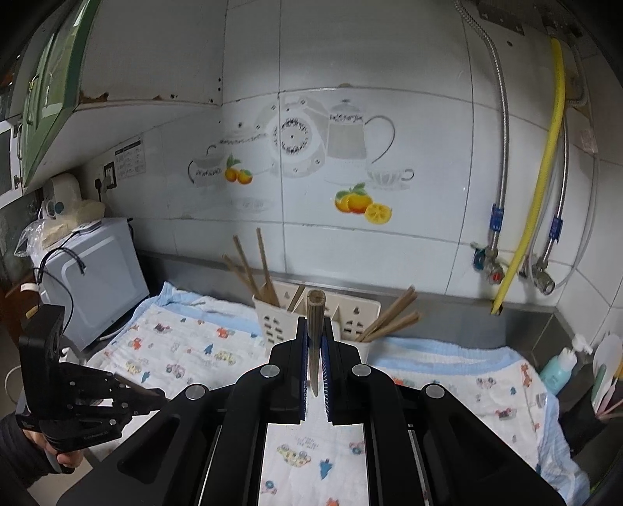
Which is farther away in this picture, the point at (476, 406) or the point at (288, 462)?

point at (476, 406)

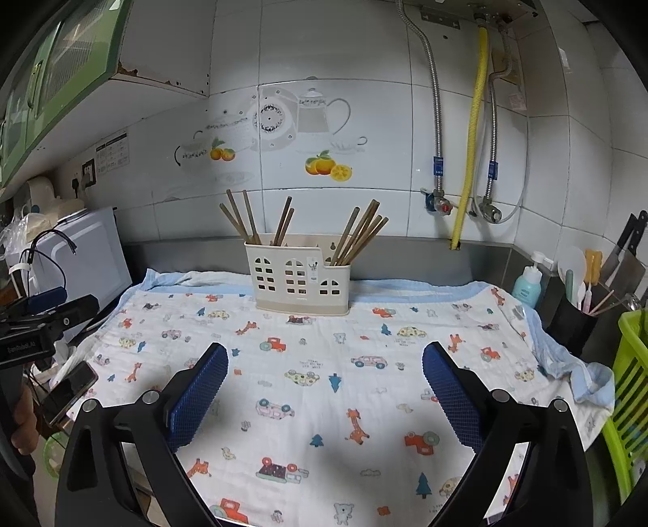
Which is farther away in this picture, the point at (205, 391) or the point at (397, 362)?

point at (397, 362)

